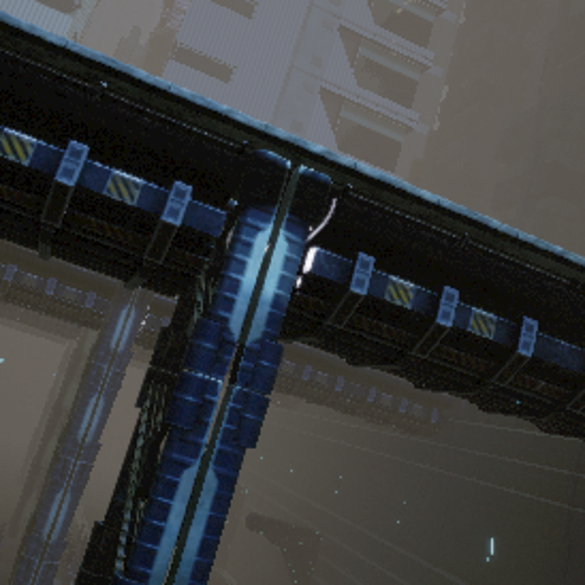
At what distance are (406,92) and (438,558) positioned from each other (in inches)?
1662

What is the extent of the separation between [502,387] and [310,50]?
159 ft

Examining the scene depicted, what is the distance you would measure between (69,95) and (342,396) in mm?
19241

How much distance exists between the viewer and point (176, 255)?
8671 millimetres

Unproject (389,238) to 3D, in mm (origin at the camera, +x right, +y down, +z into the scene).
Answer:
(1282, -787, 9198)

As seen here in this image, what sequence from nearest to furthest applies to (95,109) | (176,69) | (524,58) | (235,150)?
(95,109)
(235,150)
(176,69)
(524,58)

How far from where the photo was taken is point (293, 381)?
25208 millimetres

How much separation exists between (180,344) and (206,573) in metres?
3.67

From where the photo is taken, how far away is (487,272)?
380 inches

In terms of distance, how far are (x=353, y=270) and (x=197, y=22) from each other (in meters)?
47.5

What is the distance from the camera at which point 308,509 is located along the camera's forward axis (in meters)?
35.4

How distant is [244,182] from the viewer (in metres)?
8.79

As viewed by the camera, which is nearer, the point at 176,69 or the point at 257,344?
the point at 257,344

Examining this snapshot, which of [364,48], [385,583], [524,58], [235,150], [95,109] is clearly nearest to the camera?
[95,109]

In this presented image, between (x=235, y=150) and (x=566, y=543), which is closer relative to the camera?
(x=235, y=150)

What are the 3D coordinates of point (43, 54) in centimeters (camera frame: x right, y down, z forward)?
(-305, -294, 796)

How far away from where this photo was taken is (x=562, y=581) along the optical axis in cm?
1987

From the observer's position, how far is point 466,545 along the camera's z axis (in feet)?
78.6

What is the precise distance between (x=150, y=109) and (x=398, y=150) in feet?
165

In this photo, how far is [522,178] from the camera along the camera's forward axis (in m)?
48.9

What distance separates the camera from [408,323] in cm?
969

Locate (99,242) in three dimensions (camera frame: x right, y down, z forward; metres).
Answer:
(-2.52, -0.70, 8.71)

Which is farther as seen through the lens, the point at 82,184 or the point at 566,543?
the point at 566,543
